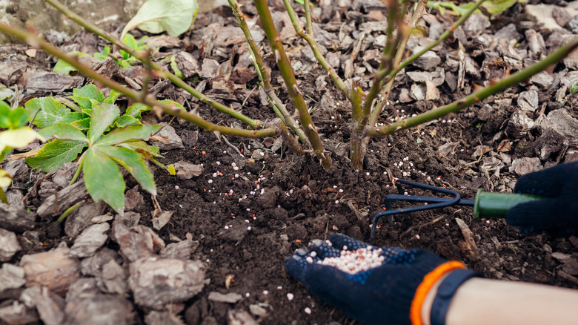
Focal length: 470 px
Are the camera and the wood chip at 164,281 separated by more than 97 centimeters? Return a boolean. false
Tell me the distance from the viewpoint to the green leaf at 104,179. 48.0 centimeters, roughly.
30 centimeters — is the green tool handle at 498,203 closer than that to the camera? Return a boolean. false
